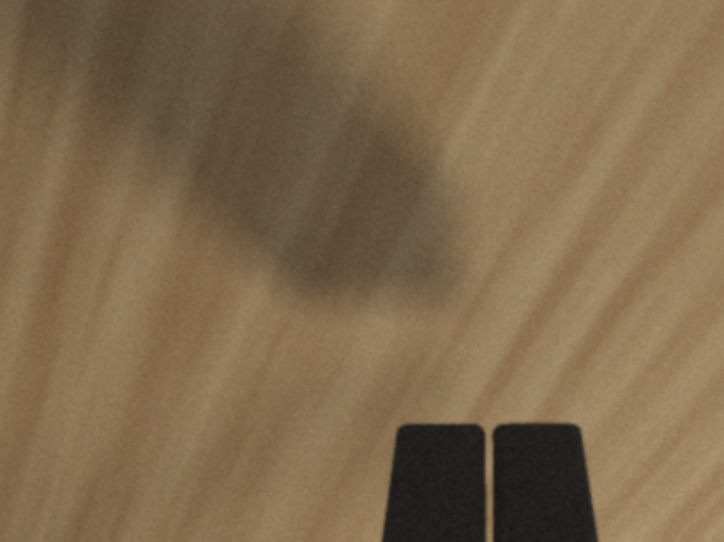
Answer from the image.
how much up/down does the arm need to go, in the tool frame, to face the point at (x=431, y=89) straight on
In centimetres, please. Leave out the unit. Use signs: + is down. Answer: -5.2
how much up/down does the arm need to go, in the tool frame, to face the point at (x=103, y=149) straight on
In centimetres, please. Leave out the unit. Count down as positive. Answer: -4.3
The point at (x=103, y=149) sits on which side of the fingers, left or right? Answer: left
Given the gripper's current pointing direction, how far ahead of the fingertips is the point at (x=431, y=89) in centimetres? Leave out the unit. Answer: 2.4
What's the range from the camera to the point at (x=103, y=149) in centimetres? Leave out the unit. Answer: 12.0
